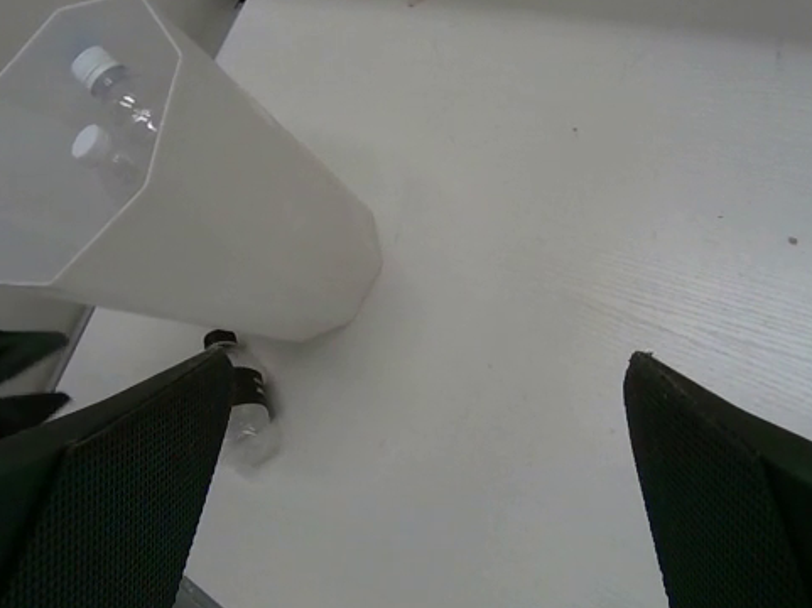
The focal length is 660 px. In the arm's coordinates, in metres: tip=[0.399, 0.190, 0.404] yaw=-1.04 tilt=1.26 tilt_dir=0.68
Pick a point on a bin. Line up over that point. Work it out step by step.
Bin: pixel (277, 254)
Going straight down, the gripper lands at: (673, 475)
Gap right in the picture ≈ -0.255 m
Gap up in the picture ≈ 0.159 m
Picture right, in the arm's axes = (cos(yaw), sin(yaw)) = (cos(-1.04), sin(-1.04)) = (0.506, -0.862)
Picture up, in the arm's axes = (-sin(yaw), cos(yaw)) = (0.862, 0.506)
Move = gap right × picture right + gap up × picture up = -0.255 × (0.506, -0.862) + 0.159 × (0.862, 0.506) = (0.008, 0.300) m
Goal = tip + move = (0.399, 0.190) + (0.008, 0.300) = (0.407, 0.490) m
Distance to move = √(0.008² + 0.300²) = 0.300 m
Lined up before moving (within 0.02 m)? 0.300 ≥ 0.02, so no
